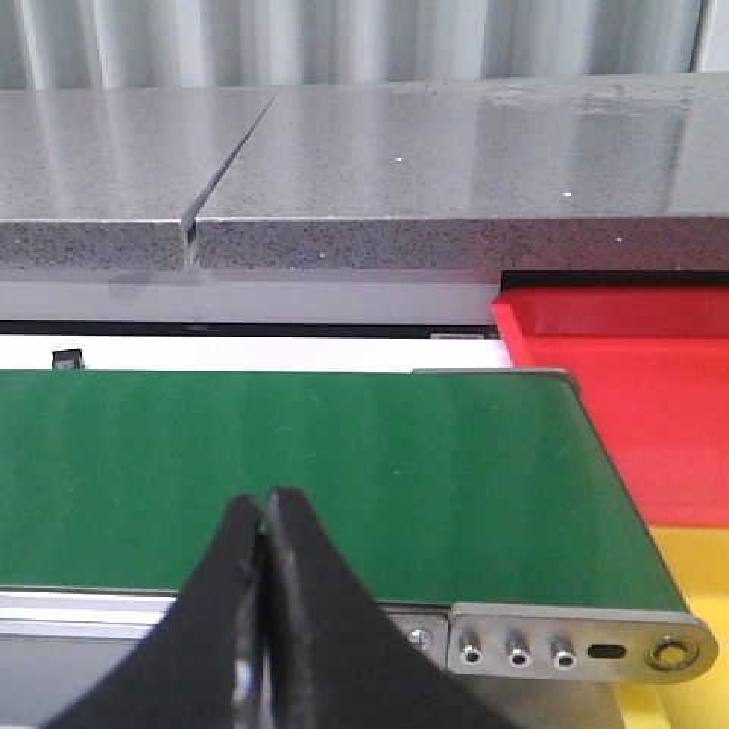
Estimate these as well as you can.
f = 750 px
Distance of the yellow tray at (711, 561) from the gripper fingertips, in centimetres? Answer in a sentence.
Measured at the fingertips, my distance to the yellow tray at (711, 561) is 29.0 cm.

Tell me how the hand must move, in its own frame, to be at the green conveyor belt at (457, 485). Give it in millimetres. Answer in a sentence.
Measured from the fingertips in the tool frame, the green conveyor belt at (457, 485) lies 73 mm right, 84 mm down and 160 mm forward.

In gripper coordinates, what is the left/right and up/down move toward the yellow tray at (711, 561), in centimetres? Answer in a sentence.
To center the yellow tray at (711, 561) on the tool axis, the gripper moves 19.0 cm right and 13.0 cm down.

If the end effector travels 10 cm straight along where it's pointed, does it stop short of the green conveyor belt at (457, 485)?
Yes

